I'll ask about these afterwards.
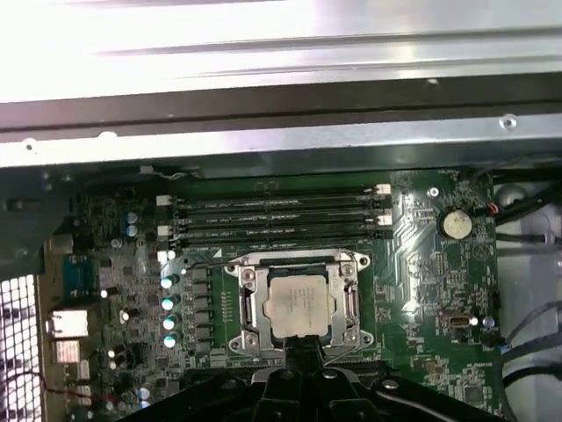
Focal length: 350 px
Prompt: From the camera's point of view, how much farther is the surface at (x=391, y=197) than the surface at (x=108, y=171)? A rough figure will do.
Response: The difference in camera distance, the surface at (x=391, y=197) minus the surface at (x=108, y=171), is 4 cm.

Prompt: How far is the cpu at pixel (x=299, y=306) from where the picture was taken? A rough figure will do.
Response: The range from the camera to the cpu at pixel (x=299, y=306) is 24 cm.

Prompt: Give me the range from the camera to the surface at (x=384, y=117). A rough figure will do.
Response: Relative to the camera, the surface at (x=384, y=117) sits at a depth of 10 cm.

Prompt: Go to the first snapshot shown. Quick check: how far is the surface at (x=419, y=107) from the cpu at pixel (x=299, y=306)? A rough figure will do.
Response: A string stretched from the surface at (x=419, y=107) to the cpu at pixel (x=299, y=306) would measure 17 cm.

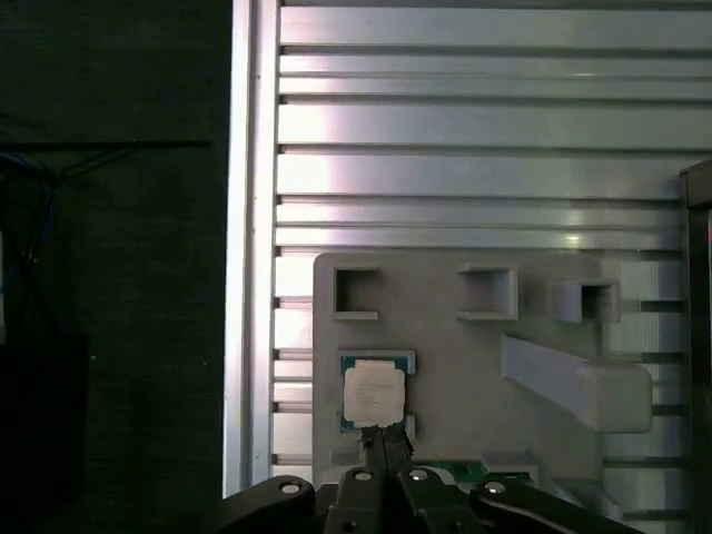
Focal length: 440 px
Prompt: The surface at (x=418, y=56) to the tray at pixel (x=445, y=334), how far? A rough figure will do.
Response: As the crow flies, the surface at (x=418, y=56) to the tray at pixel (x=445, y=334) is 22 cm.

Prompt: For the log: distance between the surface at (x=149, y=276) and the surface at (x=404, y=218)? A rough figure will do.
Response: The direct distance between the surface at (x=149, y=276) and the surface at (x=404, y=218) works out to 101 cm.

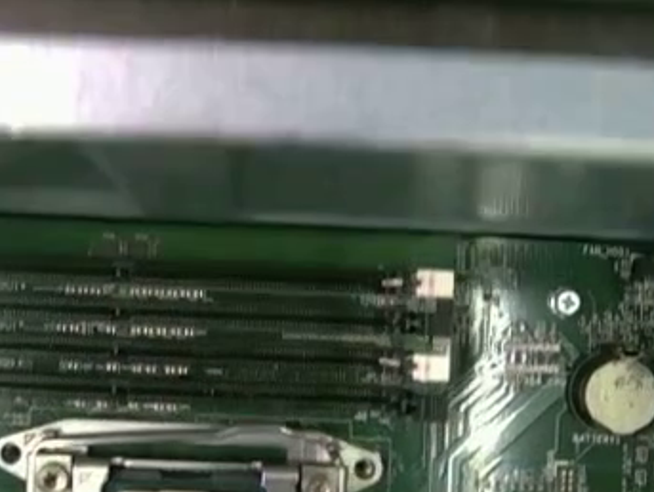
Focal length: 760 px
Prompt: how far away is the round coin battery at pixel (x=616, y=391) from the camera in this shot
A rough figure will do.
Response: Looking through the camera, the round coin battery at pixel (x=616, y=391) is about 21 cm away.

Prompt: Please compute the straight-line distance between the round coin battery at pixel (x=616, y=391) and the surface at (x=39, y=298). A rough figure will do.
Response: The estimated distance from the surface at (x=39, y=298) to the round coin battery at pixel (x=616, y=391) is 15 cm.

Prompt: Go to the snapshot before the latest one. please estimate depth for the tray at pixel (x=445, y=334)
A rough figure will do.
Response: From the lens, the tray at pixel (x=445, y=334) is about 33 cm away.

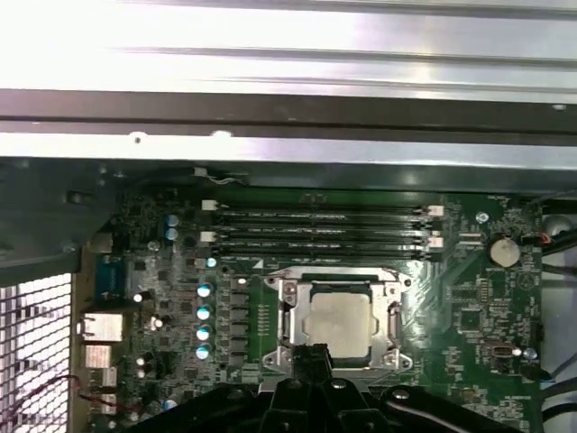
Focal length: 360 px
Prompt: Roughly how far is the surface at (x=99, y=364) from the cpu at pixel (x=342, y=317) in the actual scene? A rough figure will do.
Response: Measured in 3D, the distance from the surface at (x=99, y=364) to the cpu at pixel (x=342, y=317) is 15 cm.

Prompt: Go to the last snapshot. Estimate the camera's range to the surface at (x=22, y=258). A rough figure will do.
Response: Relative to the camera, the surface at (x=22, y=258) sits at a depth of 15 cm.

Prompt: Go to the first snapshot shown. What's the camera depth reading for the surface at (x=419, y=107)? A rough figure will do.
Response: The surface at (x=419, y=107) lies at roughly 10 cm from the camera.

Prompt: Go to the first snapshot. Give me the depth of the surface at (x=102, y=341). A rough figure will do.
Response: The z-distance from the camera to the surface at (x=102, y=341) is 25 cm.

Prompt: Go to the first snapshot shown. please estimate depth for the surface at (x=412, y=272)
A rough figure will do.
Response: Measured from the camera, the surface at (x=412, y=272) is 25 cm away.

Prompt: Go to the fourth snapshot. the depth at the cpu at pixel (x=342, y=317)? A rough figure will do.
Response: By my estimate, the cpu at pixel (x=342, y=317) is 24 cm from the camera.

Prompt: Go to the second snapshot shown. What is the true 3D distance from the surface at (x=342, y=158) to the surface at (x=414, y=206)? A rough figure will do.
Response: The Euclidean distance from the surface at (x=342, y=158) to the surface at (x=414, y=206) measures 7 cm.

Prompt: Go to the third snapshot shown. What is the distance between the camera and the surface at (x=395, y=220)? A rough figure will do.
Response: The scene depth at the surface at (x=395, y=220) is 19 cm.

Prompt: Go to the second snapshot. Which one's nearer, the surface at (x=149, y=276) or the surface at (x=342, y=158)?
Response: For the surface at (x=149, y=276) versus the surface at (x=342, y=158), closer to the camera is the surface at (x=342, y=158).

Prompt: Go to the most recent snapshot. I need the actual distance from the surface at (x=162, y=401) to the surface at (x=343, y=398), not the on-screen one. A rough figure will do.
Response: The Euclidean distance from the surface at (x=162, y=401) to the surface at (x=343, y=398) measures 18 cm.

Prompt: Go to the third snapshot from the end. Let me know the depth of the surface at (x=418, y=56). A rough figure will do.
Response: Relative to the camera, the surface at (x=418, y=56) sits at a depth of 35 cm.

